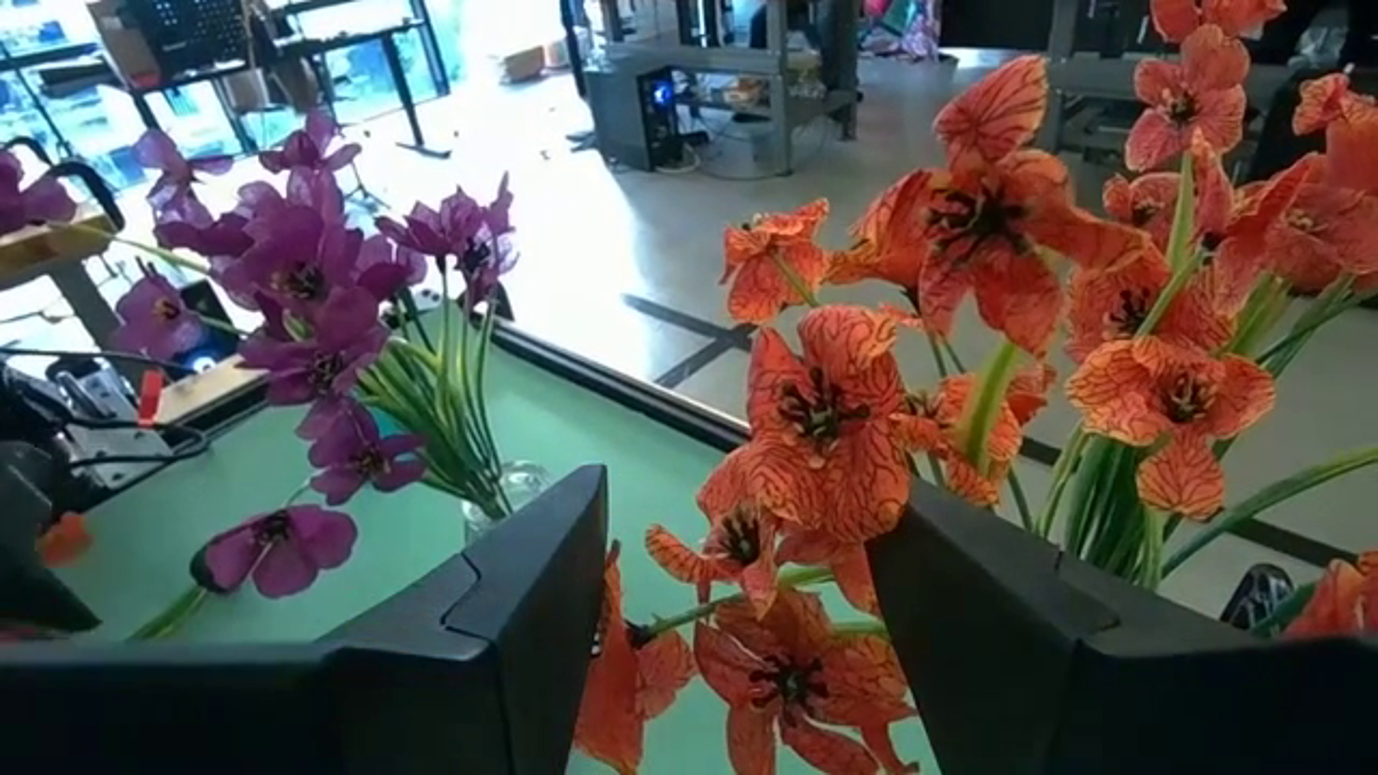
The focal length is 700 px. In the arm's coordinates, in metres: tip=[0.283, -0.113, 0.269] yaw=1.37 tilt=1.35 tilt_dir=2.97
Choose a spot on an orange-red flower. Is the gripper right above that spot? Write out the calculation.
Orange-red flower: at (825, 397)
Where the gripper would land: (753, 499)
Offset right in the image ≈ 0.011 m
Offset up in the image ≈ -0.007 m (as if seen from straight overhead; perspective puts the point's pixel above the landing spot)
Image right, in the arm's axes = (cos(yaw), sin(yaw)) = (cos(1.37), sin(1.37)) = (0.199, 0.980)
Image up, in the arm's axes = (-sin(yaw), cos(yaw)) = (-0.980, 0.199)
Move = offset right × image right + offset up × image up = 0.011 × (0.199, 0.980) + (-0.007) × (-0.980, 0.199) = (0.009, 0.009) m
Goal = tip + move = (0.283, -0.113) + (0.009, 0.009) = (0.292, -0.104) m
Distance to move = √(0.009² + 0.009²) = 0.013 m
Lined up (within 0.02 m)? 0.013 < 0.02, so yes
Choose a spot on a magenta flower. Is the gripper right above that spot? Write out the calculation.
Magenta flower: at (293, 541)
Where the gripper would land: (753, 499)
Offset right in the image ≈ -0.123 m
Offset up in the image ≈ 0.052 m (as if seen from straight overhead; perspective puts the point's pixel below the landing spot)
Image right, in the arm's axes = (cos(yaw), sin(yaw)) = (cos(1.37), sin(1.37)) = (0.199, 0.980)
Image up, in the arm's axes = (-sin(yaw), cos(yaw)) = (-0.980, 0.199)
Move = offset right × image right + offset up × image up = -0.123 × (0.199, 0.980) + 0.052 × (-0.980, 0.199) = (-0.075, -0.110) m
Goal = tip + move = (0.283, -0.113) + (-0.075, -0.110) = (0.208, -0.223) m
Distance to move = √((-0.075)² + (-0.110)²) = 0.133 m
Lined up (within 0.02 m)? 0.133 ≥ 0.02, so no
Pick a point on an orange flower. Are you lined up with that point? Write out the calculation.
Orange flower: at (778, 235)
Where the gripper would land: (753, 499)
Offset right in the image ≈ 0.013 m
Offset up in the image ≈ 0.084 m
Image right, in the arm's axes = (cos(yaw), sin(yaw)) = (cos(1.37), sin(1.37)) = (0.199, 0.980)
Image up, in the arm's axes = (-sin(yaw), cos(yaw)) = (-0.980, 0.199)
Move = offset right × image right + offset up × image up = 0.013 × (0.199, 0.980) + 0.084 × (-0.980, 0.199) = (-0.080, 0.029) m
Goal = tip + move = (0.283, -0.113) + (-0.080, 0.029) = (0.203, -0.084) m
Distance to move = √((-0.080)² + 0.029²) = 0.085 m
Lined up (within 0.02 m)? 0.085 ≥ 0.02, so no
